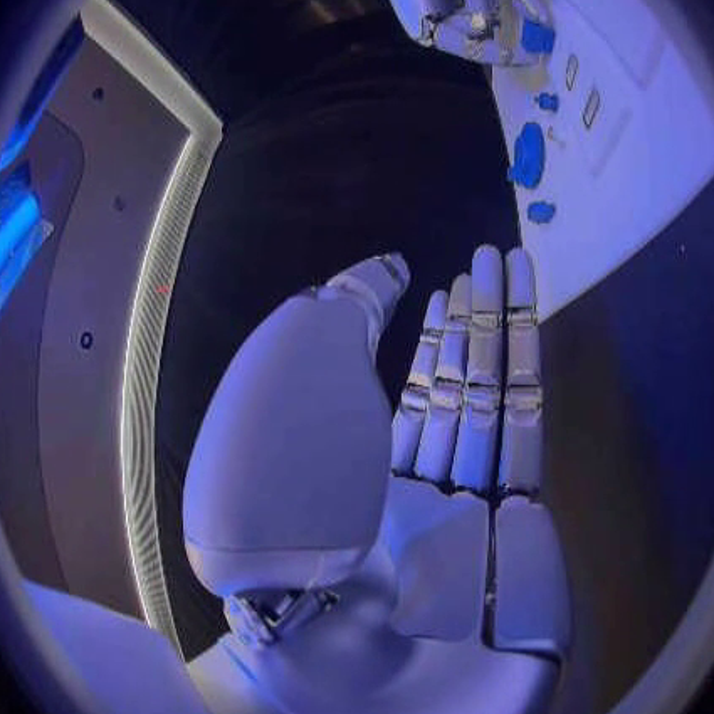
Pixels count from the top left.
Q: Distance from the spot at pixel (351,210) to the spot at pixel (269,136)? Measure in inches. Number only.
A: 31.7
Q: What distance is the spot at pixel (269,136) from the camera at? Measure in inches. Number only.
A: 39.6
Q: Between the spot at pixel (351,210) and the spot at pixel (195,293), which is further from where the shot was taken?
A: spot at pixel (195,293)
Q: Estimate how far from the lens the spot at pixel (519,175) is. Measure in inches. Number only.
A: 7.2
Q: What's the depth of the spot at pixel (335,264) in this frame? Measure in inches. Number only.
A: 30.2
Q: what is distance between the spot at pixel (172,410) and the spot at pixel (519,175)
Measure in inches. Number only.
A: 63.3
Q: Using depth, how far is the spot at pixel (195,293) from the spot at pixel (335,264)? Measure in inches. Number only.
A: 34.7
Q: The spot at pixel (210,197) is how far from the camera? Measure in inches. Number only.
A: 44.8
